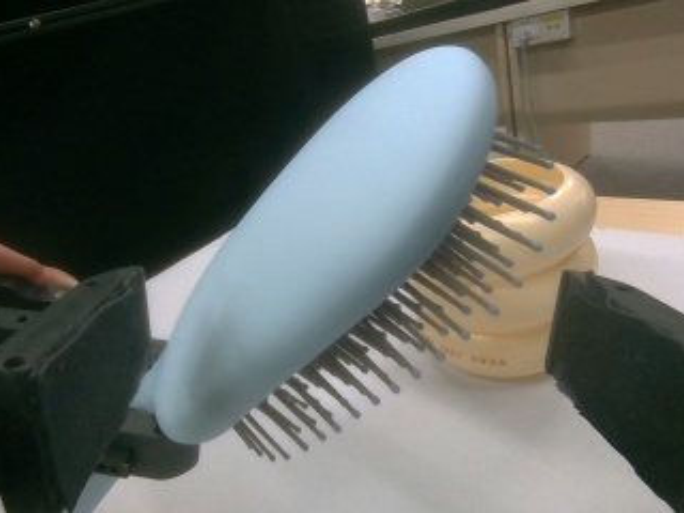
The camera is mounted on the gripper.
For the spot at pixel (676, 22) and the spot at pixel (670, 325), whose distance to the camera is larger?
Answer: The spot at pixel (676, 22)
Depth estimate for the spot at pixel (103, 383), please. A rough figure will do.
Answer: 7 cm
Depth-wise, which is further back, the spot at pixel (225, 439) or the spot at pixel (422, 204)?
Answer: The spot at pixel (225, 439)
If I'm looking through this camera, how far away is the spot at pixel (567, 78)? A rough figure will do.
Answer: 158 cm
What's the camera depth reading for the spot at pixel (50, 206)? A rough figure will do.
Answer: 110 cm
